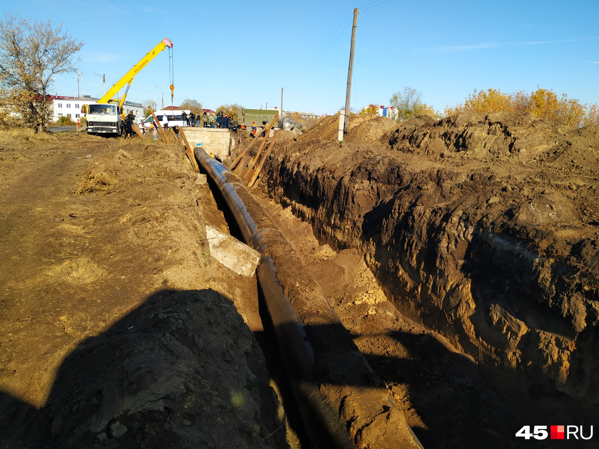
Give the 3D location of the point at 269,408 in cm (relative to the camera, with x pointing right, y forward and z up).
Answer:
(-36, 443, -222)

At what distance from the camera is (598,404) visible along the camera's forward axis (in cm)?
349

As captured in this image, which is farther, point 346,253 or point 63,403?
point 346,253

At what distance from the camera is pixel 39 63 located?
24422 millimetres

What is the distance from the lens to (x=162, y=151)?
15.5 m

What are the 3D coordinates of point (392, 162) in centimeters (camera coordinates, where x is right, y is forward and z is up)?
(215, 851, 144)

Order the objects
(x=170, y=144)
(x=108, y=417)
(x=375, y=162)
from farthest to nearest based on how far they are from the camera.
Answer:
(x=170, y=144) → (x=375, y=162) → (x=108, y=417)

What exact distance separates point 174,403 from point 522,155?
747cm

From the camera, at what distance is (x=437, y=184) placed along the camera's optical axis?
22.3 ft

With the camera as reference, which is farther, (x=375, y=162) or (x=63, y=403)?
(x=375, y=162)

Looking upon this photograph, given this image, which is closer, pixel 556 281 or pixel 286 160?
pixel 556 281

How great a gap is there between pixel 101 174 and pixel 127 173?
121 centimetres

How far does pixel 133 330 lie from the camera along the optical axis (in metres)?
3.94

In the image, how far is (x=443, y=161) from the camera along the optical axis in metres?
8.37

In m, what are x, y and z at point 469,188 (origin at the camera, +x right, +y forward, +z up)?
(2.92, 6.33, 0.62)

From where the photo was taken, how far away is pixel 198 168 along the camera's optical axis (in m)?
18.4

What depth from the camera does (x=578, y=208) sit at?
16.5 ft

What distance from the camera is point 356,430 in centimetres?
364

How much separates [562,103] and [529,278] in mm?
27000

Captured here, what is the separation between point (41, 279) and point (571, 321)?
20.8 feet

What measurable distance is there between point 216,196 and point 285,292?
34.1 ft

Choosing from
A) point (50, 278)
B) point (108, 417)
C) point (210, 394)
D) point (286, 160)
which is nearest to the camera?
point (108, 417)

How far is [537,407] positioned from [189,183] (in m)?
11.2
